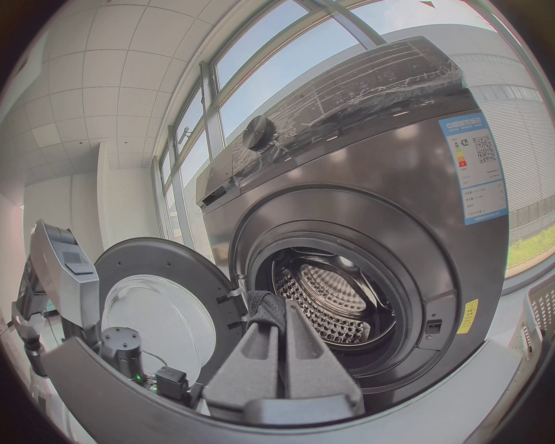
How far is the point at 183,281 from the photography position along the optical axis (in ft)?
0.982

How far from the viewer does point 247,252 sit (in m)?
0.326

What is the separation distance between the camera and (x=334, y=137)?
162 mm

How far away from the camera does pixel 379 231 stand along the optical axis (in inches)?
6.29

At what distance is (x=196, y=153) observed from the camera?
183.1 centimetres

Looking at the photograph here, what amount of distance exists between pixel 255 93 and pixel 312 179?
1.382 meters

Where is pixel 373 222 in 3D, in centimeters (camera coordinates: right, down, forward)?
(11.3, 0.1, 16.2)

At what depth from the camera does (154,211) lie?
3.181 metres

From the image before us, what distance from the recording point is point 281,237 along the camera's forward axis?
25.4 centimetres

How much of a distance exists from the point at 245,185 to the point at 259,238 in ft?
0.348

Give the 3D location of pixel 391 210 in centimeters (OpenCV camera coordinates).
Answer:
(12.6, -1.2, 14.6)

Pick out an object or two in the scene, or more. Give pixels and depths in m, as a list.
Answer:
- cloth (263,303): 0.077 m
- open door (156,301): 0.254 m

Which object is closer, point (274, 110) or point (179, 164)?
point (274, 110)

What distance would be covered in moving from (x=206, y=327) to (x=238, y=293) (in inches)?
4.74

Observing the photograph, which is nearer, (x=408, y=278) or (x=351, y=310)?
(x=408, y=278)

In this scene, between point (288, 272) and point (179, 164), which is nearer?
point (288, 272)

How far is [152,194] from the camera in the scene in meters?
3.210

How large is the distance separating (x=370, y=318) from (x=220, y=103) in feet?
7.042
